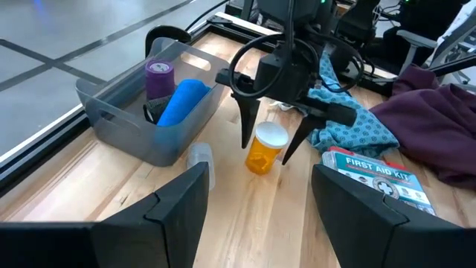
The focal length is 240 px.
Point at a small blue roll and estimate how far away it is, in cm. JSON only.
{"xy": [192, 89], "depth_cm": 33.2}
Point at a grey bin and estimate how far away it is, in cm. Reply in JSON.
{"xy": [111, 121], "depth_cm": 28.2}
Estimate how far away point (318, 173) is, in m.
0.101
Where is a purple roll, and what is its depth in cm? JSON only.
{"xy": [159, 68], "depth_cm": 38.5}
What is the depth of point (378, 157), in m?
0.435
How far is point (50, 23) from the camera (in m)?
2.031
